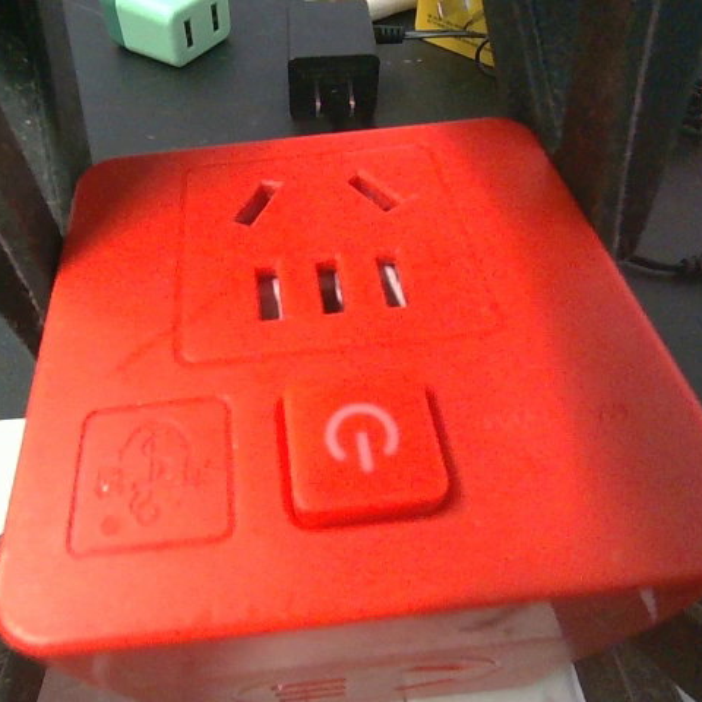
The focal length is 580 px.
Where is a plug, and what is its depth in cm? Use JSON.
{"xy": [165, 29], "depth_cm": 24.5}
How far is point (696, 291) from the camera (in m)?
0.173
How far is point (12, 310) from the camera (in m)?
0.067
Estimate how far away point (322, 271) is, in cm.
6.1
